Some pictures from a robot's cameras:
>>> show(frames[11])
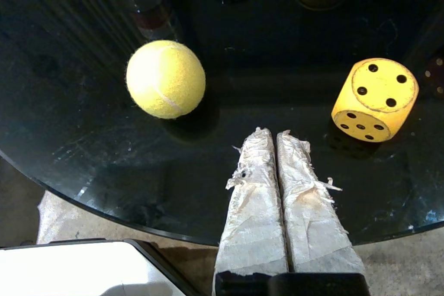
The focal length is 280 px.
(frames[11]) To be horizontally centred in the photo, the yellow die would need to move left.
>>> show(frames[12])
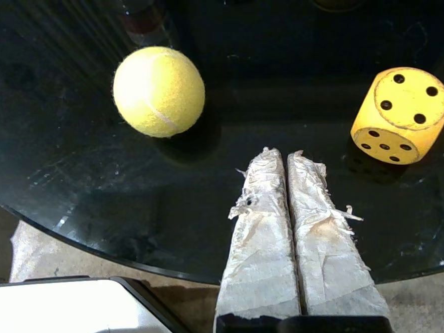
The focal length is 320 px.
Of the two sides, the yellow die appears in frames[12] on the right.
